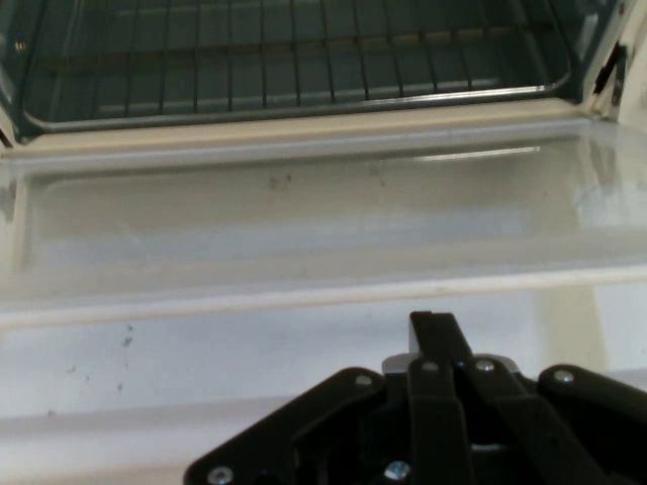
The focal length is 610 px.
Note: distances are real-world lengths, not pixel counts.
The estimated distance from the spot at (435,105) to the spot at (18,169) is 28.6 cm.
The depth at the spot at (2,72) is 38.3 cm.
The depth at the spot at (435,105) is 42.1 cm.
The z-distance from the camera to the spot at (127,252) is 41.4 cm.
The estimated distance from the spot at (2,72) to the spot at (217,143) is 13.7 cm.
